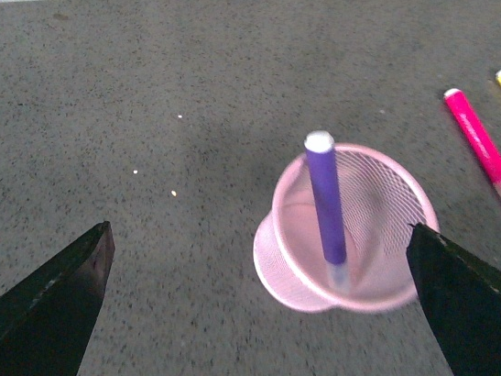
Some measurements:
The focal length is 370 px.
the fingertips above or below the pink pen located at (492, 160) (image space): below
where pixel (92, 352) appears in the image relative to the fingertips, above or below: below
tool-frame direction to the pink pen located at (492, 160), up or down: down
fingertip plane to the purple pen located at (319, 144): 8.8 centimetres
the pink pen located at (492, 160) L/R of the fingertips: right
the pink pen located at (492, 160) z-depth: 32.4 centimetres
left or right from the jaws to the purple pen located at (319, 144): right
